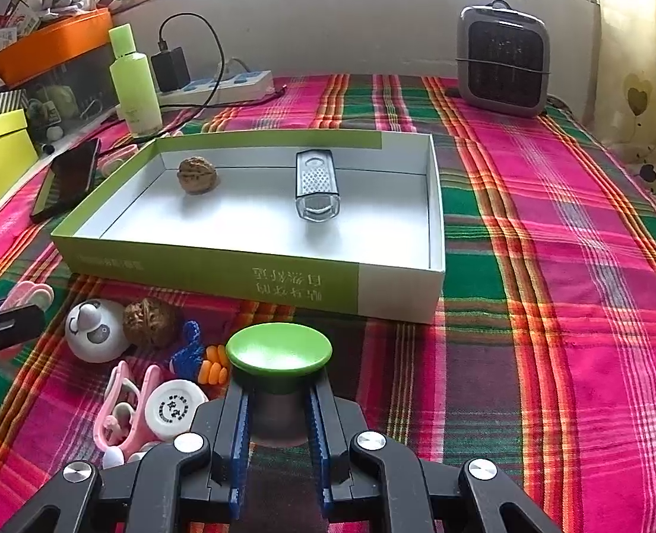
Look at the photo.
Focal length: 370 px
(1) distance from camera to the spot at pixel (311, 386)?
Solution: 0.10 metres.
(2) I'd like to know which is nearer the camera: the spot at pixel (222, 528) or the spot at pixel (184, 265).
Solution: The spot at pixel (222, 528).
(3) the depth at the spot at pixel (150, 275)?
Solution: 0.19 metres.
